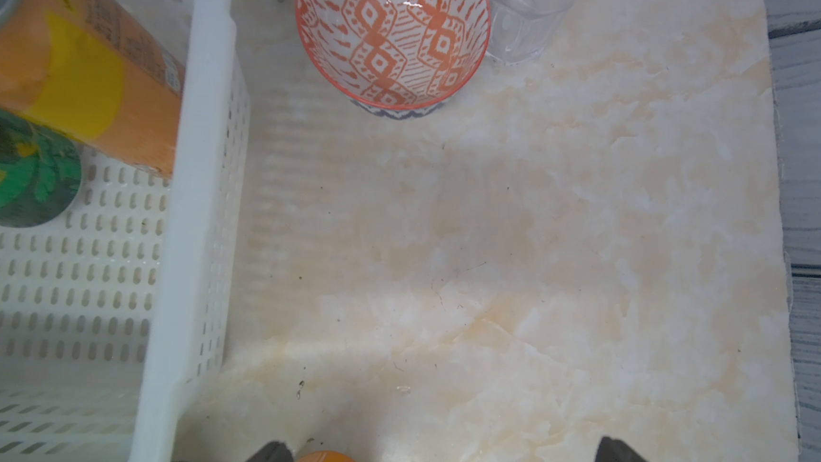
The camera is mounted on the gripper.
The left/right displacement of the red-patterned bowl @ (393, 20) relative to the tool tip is 0.041 m to the left.
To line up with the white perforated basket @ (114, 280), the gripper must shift left.
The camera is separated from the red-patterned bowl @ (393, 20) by 0.233 m.
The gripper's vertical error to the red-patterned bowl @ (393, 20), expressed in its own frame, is 0.129 m up.
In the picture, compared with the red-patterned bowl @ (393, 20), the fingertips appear lower.
